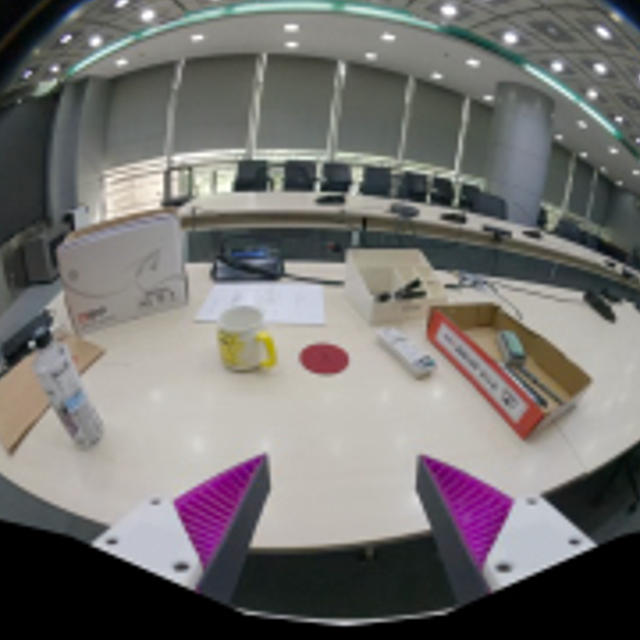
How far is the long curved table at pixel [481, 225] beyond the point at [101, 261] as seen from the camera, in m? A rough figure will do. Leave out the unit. 1.6
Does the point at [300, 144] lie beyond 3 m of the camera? yes
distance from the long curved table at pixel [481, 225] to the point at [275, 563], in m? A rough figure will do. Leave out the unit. 2.6
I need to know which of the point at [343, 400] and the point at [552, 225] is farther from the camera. point at [552, 225]
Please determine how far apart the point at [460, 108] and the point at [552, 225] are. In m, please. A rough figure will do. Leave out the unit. 3.9
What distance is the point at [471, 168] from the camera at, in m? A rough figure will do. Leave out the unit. 5.5
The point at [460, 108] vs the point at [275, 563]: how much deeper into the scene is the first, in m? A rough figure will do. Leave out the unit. 3.8
